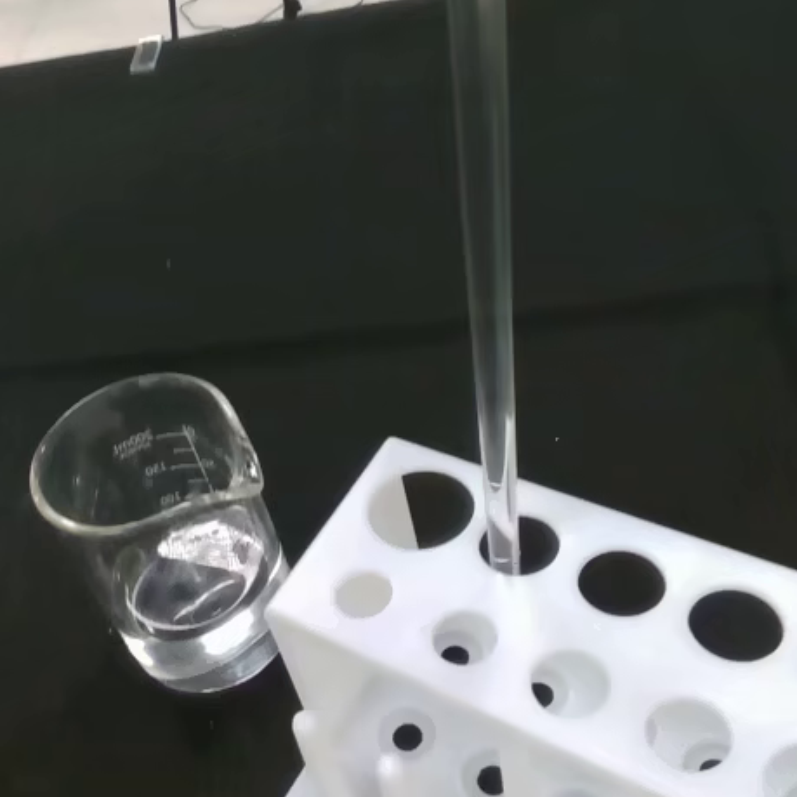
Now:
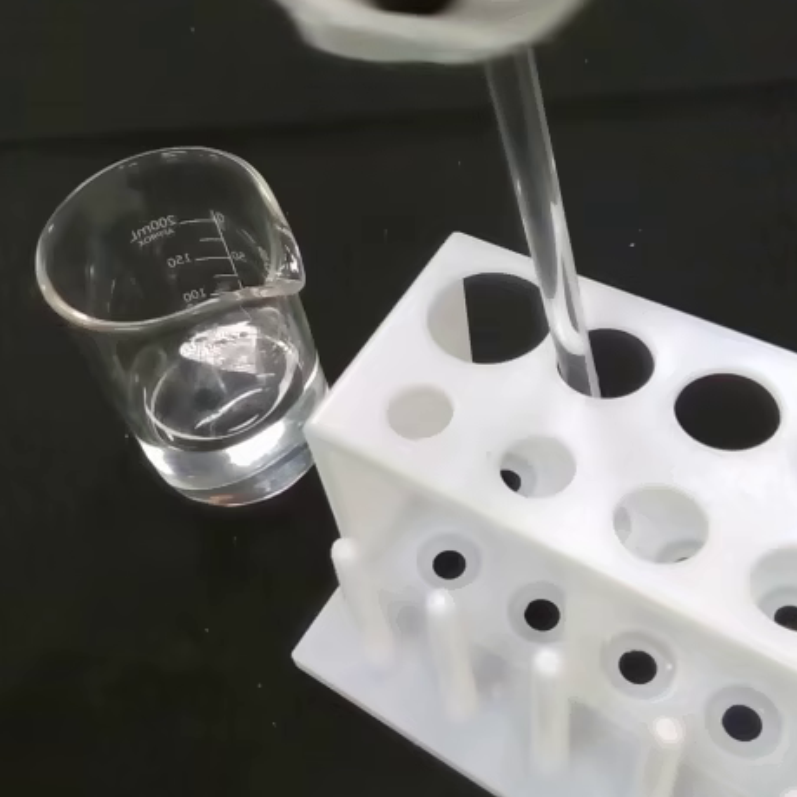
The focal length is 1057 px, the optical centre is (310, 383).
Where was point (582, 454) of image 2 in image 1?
[502, 624]
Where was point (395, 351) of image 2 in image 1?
[341, 542]
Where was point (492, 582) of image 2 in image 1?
[445, 751]
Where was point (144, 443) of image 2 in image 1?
[126, 636]
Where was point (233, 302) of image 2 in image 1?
[202, 505]
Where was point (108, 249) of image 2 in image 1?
[92, 461]
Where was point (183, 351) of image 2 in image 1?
[160, 549]
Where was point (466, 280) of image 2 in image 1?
[404, 477]
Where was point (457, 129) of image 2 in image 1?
[400, 341]
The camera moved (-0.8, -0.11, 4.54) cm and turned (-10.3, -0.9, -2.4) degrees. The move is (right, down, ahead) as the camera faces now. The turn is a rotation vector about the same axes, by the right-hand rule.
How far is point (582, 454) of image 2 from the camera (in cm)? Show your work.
Match in image 1: (502, 624)
Lens distortion: small
Corrected for the turn = (502, 624) rotated by (10.3, 0.9, 2.4) degrees = (508, 438)
Disparity in x = 508 - 582 = -74 px
Pixels from centre = 508 - 310 = 198 px
Depth = (focal length · move right - pixels from centre · move ahead) / disparity = (1057 · (-0.8) - 198 · 4.54) / (-74) = (-845.6 - 898.92) / (-74) = -1744.52 / (-74) = 23.6 cm
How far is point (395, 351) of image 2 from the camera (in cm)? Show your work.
Match in image 1: (341, 542)
Lens distortion: small
Corrected for the turn = (341, 542) rotated by (10.3, 0.9, 2.4) degrees = (355, 352)
Disparity in x = 355 - 395 = -40 px
Pixels from centre = 355 - 310 = 45 px
Depth = (focal length · move right - pixels from centre · move ahead) / disparity = (1057 · (-0.8) - 45 · 4.54) / (-40) = (-845.6 - 204.3) / (-40) = -1049.9 / (-40) = 26.2 cm
